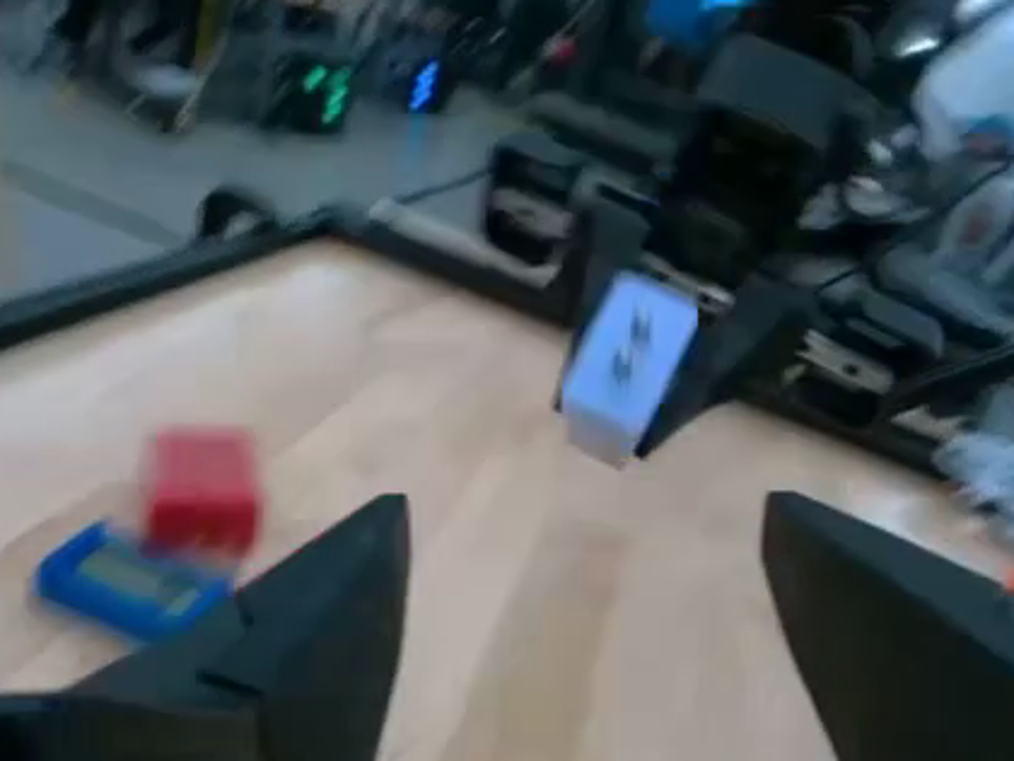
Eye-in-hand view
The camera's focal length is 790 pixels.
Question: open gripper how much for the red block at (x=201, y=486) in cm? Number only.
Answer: 4.4

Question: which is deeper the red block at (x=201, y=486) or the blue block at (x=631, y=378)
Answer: red block

